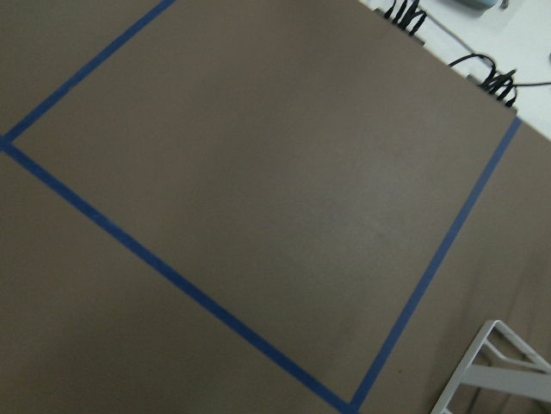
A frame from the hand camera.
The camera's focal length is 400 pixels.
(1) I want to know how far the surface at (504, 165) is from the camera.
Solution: Somewhere near 18.1 inches.
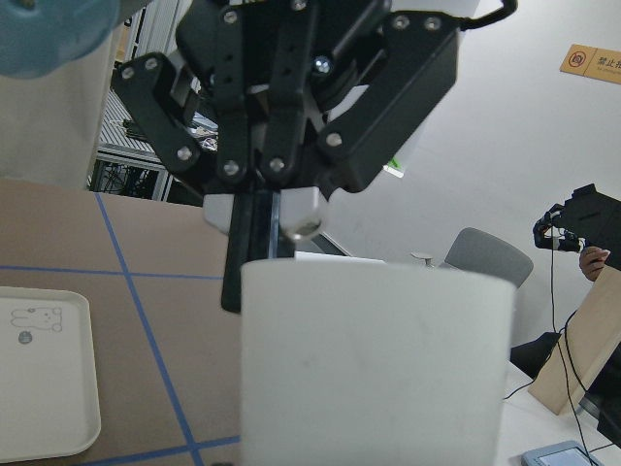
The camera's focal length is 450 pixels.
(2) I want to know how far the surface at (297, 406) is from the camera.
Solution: Somewhere near 4.1 inches.
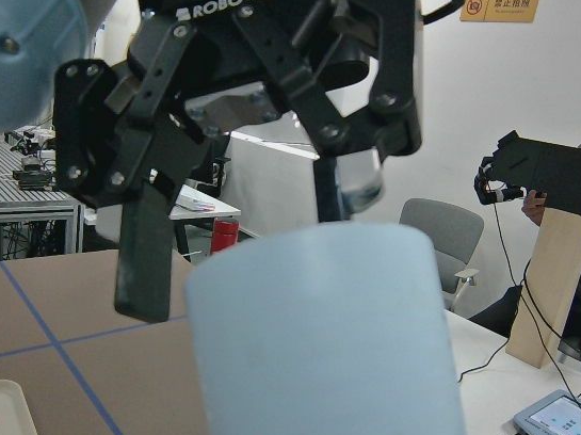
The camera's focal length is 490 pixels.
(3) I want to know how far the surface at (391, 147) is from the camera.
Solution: Somewhere near 6.4 inches.
